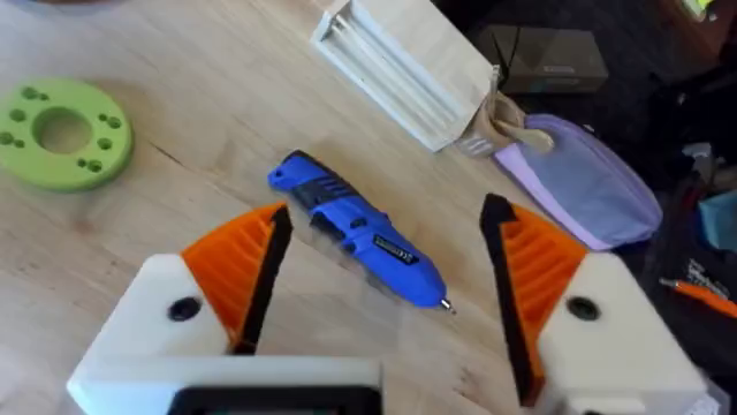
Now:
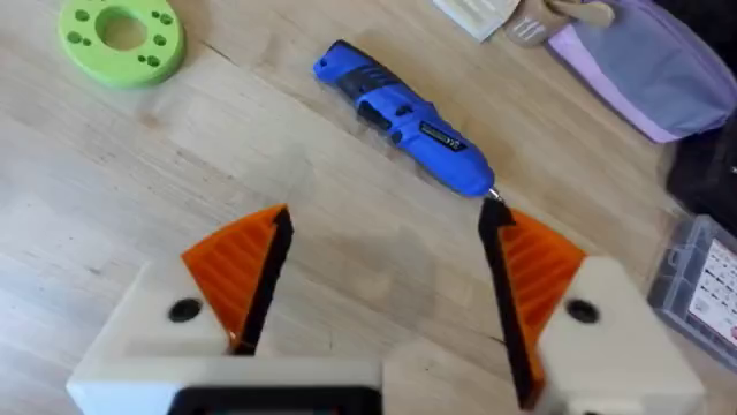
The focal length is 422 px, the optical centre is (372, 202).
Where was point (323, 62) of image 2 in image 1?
[278, 173]
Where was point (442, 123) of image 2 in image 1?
[396, 235]
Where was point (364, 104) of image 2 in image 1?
[318, 214]
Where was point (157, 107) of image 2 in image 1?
[93, 213]
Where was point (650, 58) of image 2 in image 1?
[584, 178]
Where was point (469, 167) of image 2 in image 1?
[421, 280]
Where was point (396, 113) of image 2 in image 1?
[350, 225]
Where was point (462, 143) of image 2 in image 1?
[415, 256]
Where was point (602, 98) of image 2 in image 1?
[544, 207]
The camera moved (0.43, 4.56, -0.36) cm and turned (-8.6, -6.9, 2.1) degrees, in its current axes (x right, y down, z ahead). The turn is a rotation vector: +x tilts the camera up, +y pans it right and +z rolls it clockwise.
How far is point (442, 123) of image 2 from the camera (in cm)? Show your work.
In image 1: (396, 235)
Lens distortion: small
Without the rotation = (396, 235) rotated by (8.6, 6.9, -2.1) degrees = (448, 170)
Parallax in y = 170 - 123 = 47 px
Pixels from centre = 170 - 202 = -32 px
Depth = (focal length * move down - pixels from centre * move ahead) / parallax = (422 * 4.56 - (-32) * (-0.36)) / 47 = (1924.32 - 11.52) / 47 = 1912.8 / 47 = 40.7 cm
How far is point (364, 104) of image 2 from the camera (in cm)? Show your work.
In image 1: (318, 214)
Lens distortion: small
Without the rotation = (318, 214) rotated by (8.6, 6.9, -2.1) degrees = (368, 152)
Parallax in y = 152 - 104 = 48 px
Pixels from centre = 152 - 202 = -50 px
Depth = (focal length * move down - pixels from centre * move ahead) / parallax = (422 * 4.56 - (-50) * (-0.36)) / 48 = (1924.32 - 18) / 48 = 1906.32 / 48 = 39.7 cm
